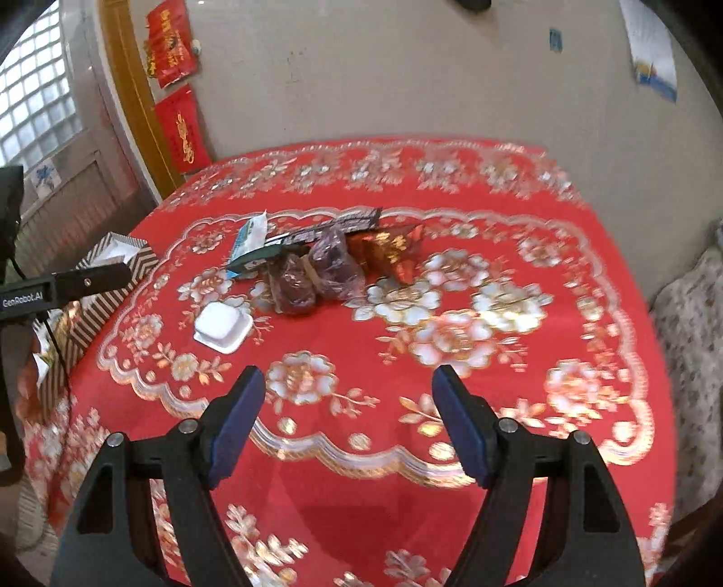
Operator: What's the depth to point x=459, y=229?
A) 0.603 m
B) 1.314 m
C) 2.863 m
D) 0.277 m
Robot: D
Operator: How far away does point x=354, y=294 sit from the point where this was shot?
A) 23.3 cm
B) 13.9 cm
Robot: A
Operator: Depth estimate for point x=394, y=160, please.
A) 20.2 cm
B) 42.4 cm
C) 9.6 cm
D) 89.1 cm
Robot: B
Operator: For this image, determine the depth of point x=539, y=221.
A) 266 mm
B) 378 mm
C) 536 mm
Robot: A
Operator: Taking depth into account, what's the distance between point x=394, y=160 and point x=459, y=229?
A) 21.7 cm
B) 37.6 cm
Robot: A
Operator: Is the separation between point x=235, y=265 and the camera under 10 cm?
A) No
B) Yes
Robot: A
